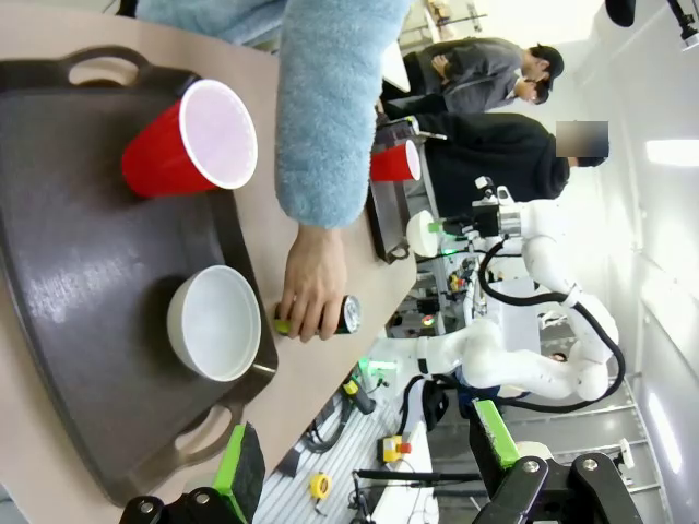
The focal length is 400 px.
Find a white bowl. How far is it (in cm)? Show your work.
Location: (214, 324)
Edges: (214, 266), (214, 380)
Apparent span = 380 - 266 = 114 px
Physical span ~ 11.5 cm
Distance = focal length * physical span / apparent span = 400 * 11.5 / 114 = 40.4 cm
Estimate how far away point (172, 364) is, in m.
0.40
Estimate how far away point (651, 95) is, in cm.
239.9
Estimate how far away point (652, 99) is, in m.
2.40
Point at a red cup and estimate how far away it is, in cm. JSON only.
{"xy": [222, 142], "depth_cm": 33.3}
